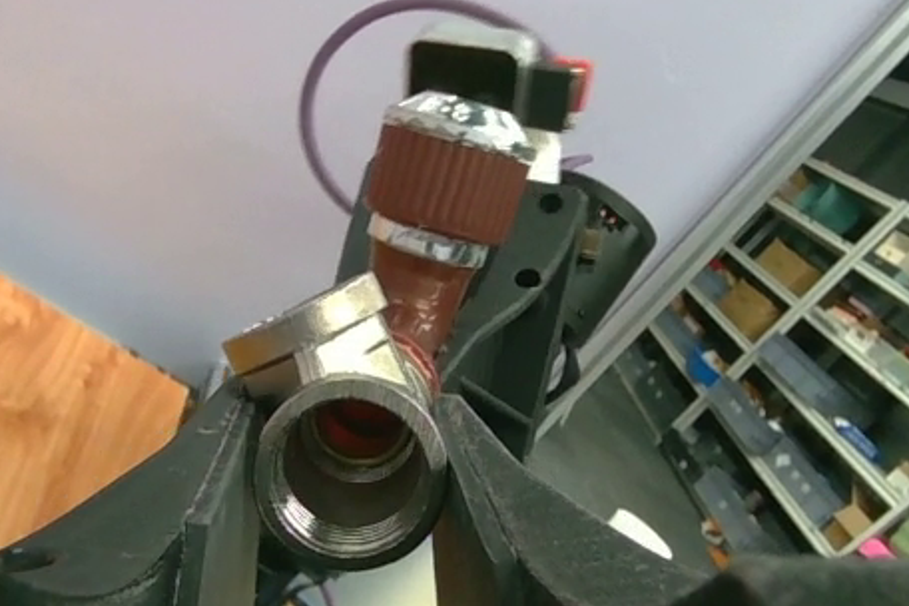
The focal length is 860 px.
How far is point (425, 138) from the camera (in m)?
0.20
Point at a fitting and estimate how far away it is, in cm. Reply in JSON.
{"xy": [347, 465], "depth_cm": 13.2}
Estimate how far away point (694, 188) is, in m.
0.82
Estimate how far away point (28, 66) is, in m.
0.76
